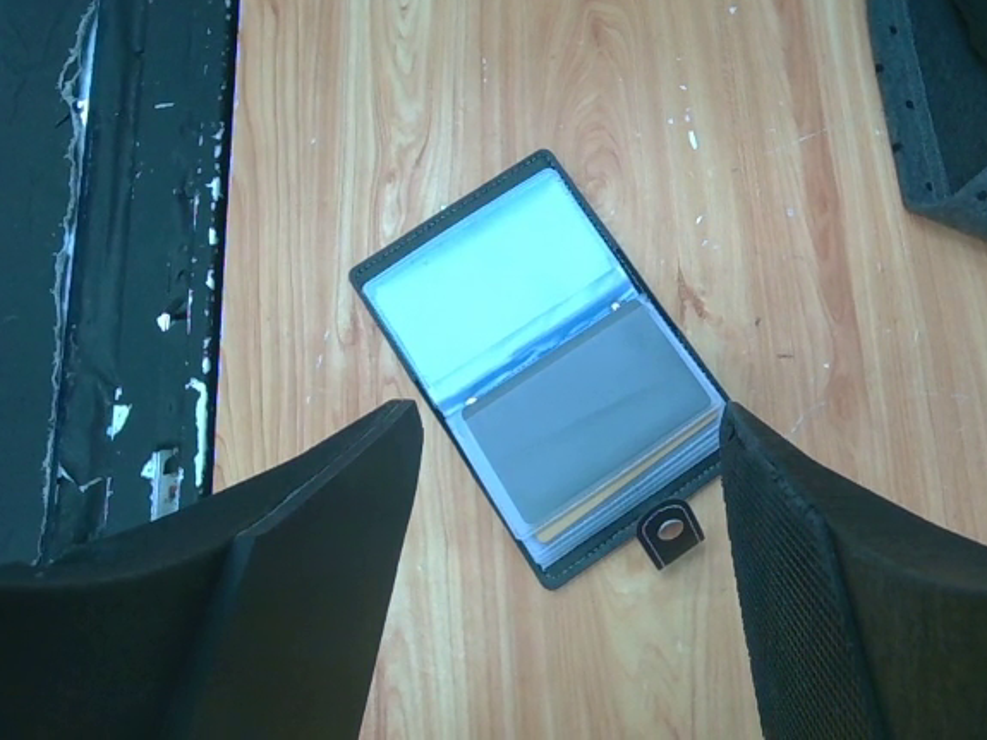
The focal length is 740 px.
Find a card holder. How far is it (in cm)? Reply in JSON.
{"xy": [574, 395], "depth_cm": 29.1}
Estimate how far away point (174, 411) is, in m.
0.309
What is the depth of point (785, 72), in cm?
34.0
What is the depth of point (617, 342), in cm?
29.6
